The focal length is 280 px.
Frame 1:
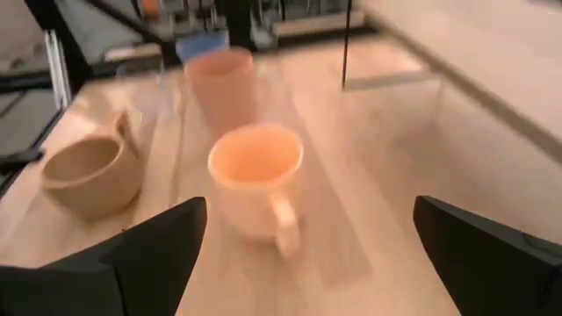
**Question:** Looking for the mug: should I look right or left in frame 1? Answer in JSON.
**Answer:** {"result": "left"}

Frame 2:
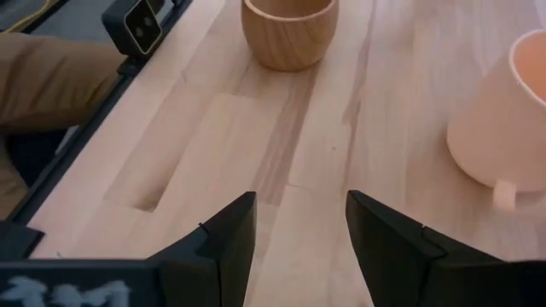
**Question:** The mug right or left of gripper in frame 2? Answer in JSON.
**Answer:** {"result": "right"}

